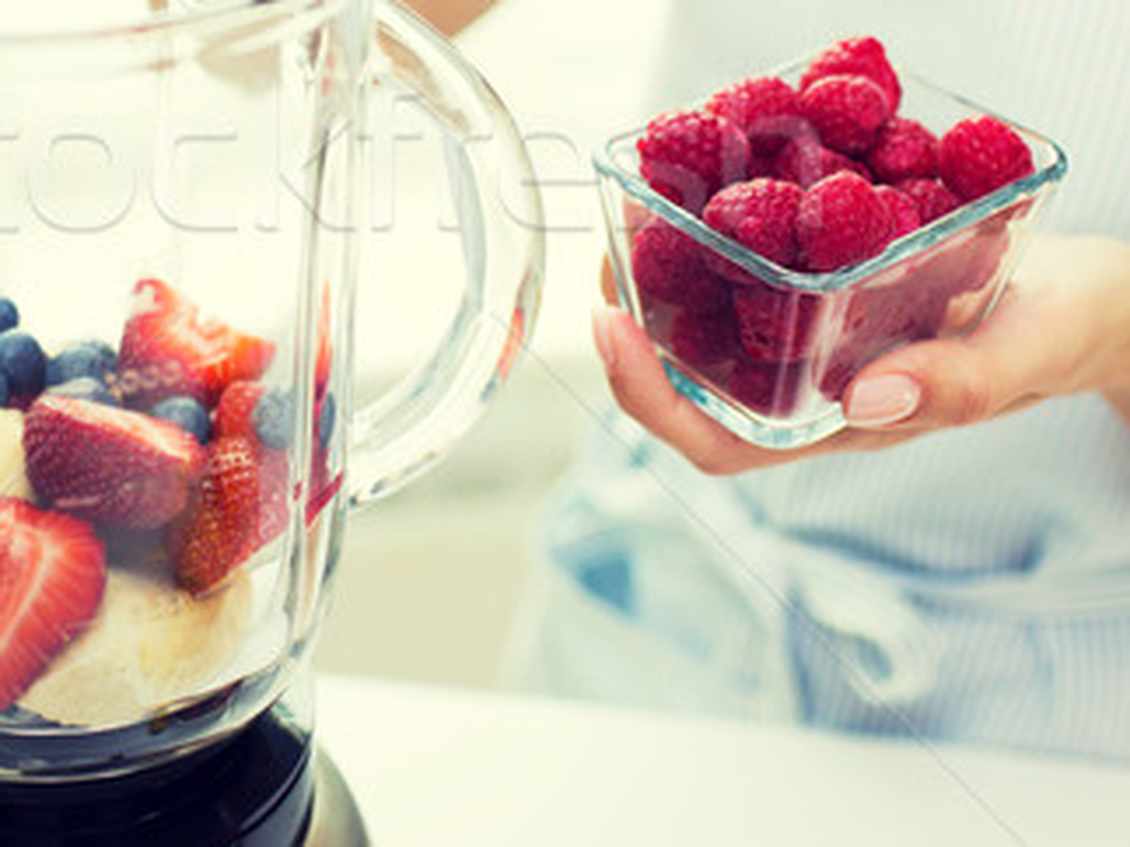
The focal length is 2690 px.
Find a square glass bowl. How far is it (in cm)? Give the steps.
Pixel: (809, 316)
Edges: (641, 327), (1033, 225)
Size in pixels = √((1033 - 641)² + (327 - 225)²) = 405 px
Actual size ≈ 8.8 cm
Distance from the camera = focal length × actual size / size in pixels = 2690 × 8.8 / 405 = 58.4 cm
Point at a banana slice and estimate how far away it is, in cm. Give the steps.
Pixel: (141, 652)
Edges: (29, 708), (250, 593)
Size in pixels = √((250 - 29)² + (708 - 593)²) = 249 px
Actual size ≈ 4.5 cm
Distance from the camera = focal length × actual size / size in pixels = 2690 × 4.5 / 249 = 48.6 cm
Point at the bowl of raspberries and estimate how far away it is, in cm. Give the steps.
Pixel: (813, 232)
Edges: (627, 306), (1051, 141)
Size in pixels = √((1051 - 627)² + (306 - 141)²) = 455 px
Actual size ≈ 9.9 cm
Distance from the camera = focal length × actual size / size in pixels = 2690 × 9.9 / 455 = 58.5 cm
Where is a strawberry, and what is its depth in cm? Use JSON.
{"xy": [1, 593], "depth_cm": 47.4}
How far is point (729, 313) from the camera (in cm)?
58.5
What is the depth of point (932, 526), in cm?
78.6
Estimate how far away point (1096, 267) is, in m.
0.62
